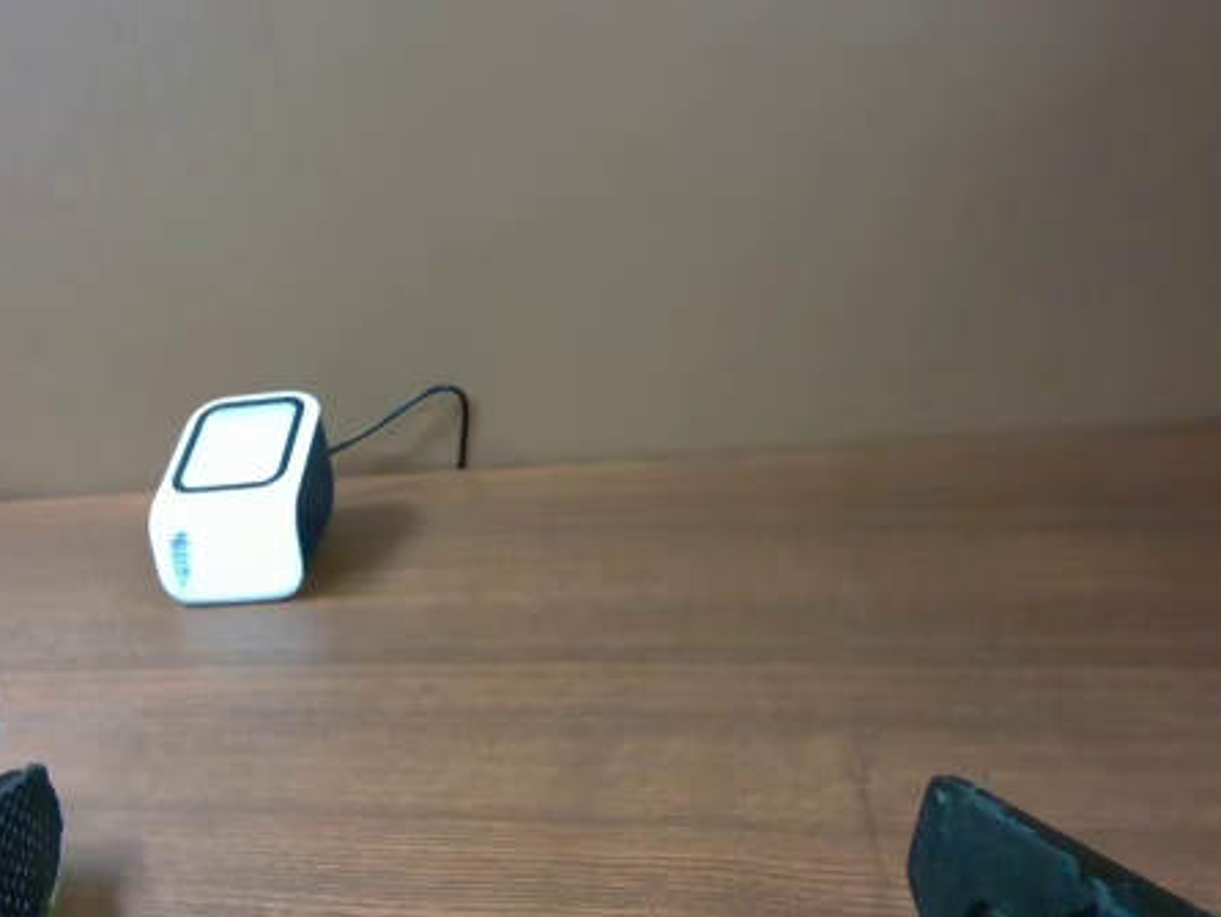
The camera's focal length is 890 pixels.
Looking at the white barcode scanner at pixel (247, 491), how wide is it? 0.10 m
